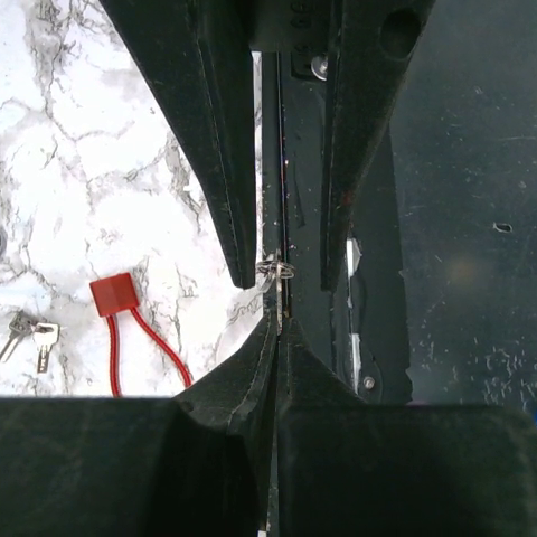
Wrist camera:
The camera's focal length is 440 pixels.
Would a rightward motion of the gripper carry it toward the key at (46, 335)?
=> no
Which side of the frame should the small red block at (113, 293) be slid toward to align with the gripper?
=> right
